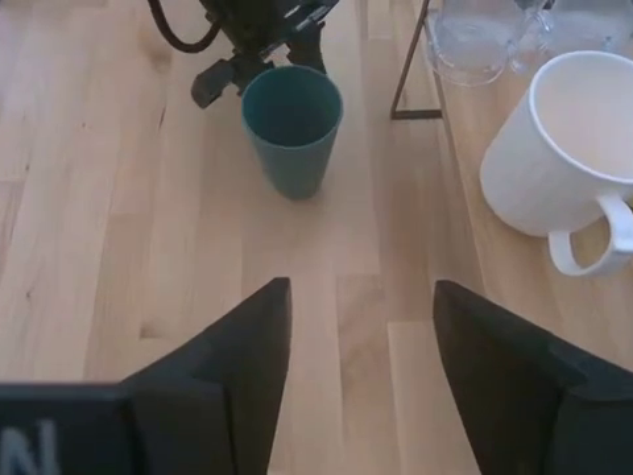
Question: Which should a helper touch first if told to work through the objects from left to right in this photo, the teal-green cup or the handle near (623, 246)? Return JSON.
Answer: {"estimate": "the teal-green cup"}

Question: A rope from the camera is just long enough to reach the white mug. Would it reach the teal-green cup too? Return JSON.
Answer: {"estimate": "no"}

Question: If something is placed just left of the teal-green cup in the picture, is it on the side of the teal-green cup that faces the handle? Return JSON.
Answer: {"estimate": "no"}

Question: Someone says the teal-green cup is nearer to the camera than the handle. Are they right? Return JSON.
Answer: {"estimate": "no"}

